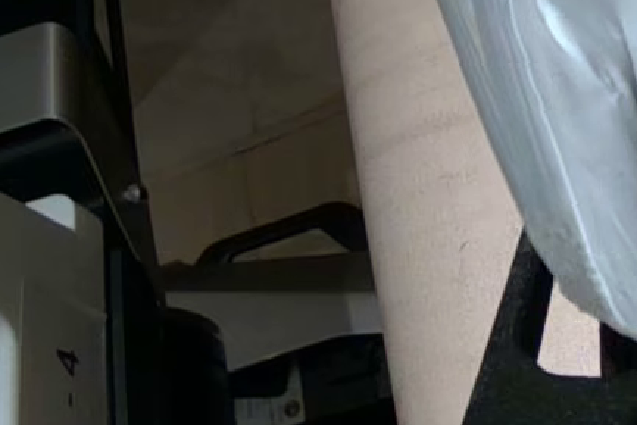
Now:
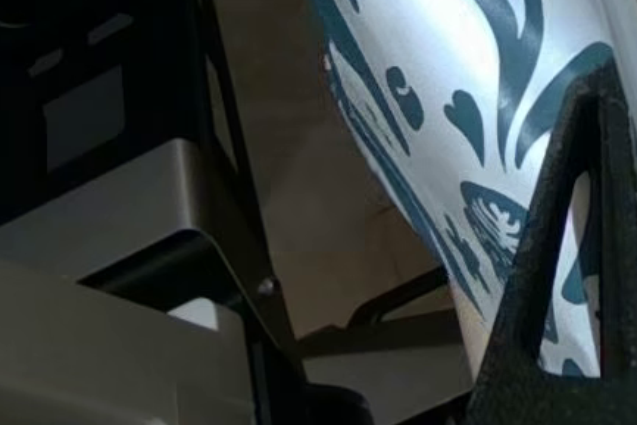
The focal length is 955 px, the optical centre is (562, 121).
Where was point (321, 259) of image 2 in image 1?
[171, 194]
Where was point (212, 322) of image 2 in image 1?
[71, 222]
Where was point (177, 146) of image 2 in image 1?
[49, 30]
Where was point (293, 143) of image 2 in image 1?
[155, 69]
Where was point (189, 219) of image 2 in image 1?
[54, 109]
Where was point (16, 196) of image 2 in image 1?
out of view
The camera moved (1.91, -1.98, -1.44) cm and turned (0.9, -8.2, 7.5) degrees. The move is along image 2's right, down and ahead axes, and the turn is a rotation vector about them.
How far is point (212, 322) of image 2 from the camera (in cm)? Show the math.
Same point in image 1: (71, 222)
Lens distortion: small
Without the rotation = (71, 222) rotated by (-0.9, 8.2, -7.5) degrees = (249, 282)
Parallax in y = 282 - 322 = -40 px
Pixels from centre = 282 - 121 = 161 px
Depth = (focal length × move down - pixels from centre × move ahead) / parallax = (955 × (-1.98) - 161 × (-1.44)) / (-40) = (-1890.9 - (-231.84)) / (-40) = -1659.06 / (-40) = 41.5 cm
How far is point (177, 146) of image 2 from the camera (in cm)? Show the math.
Same point in image 1: (49, 30)
Lens distortion: small
Without the rotation = (49, 30) rotated by (-0.9, 8.2, -7.5) degrees = (208, 105)
Parallax in y = 105 - 146 = -41 px
Pixels from centre = 105 - 121 = -16 px
Depth = (focal length × move down - pixels from centre × move ahead) / parallax = (955 × (-1.98) - (-16) × (-1.44)) / (-41) = (-1890.9 - 23.04) / (-41) = -1913.94 / (-41) = 46.7 cm
